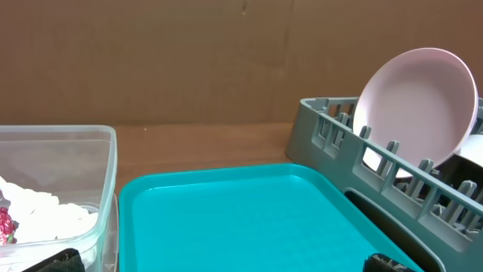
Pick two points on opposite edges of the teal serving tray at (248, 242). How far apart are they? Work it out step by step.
Physical span ≈ 30.8 cm
Edge pixels: (120, 243), (393, 243)
Apparent span = 393 - 120 = 273 px
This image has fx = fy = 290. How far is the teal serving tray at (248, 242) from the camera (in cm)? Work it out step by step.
Depth = focal length * physical span / apparent span = 290 * 30.8 / 273 = 32.7 cm
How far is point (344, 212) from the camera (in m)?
0.396
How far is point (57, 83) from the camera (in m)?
0.525
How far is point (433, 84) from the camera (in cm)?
39.4
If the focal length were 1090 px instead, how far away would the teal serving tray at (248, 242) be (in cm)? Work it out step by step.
Depth = focal length * physical span / apparent span = 1090 * 30.8 / 273 = 123.0 cm
